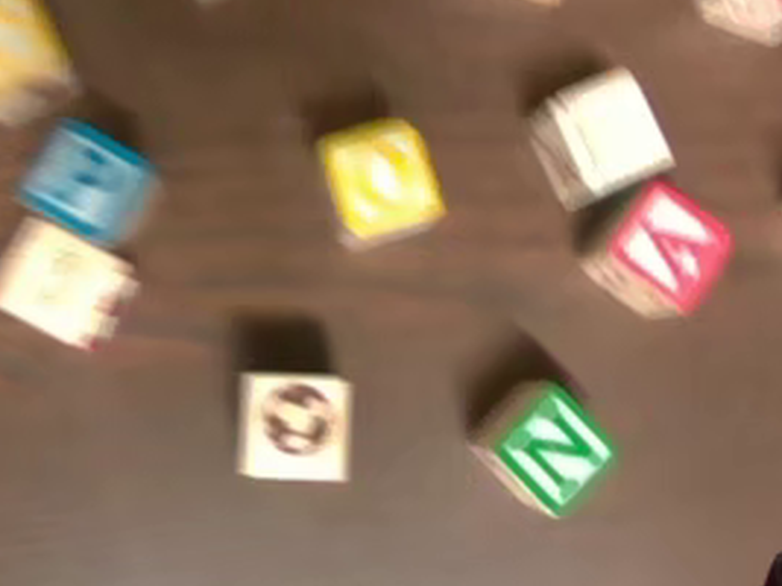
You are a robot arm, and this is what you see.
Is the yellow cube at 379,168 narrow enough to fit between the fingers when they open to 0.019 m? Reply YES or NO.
NO
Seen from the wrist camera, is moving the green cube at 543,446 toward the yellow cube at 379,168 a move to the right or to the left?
left
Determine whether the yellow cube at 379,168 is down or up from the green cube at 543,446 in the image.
up
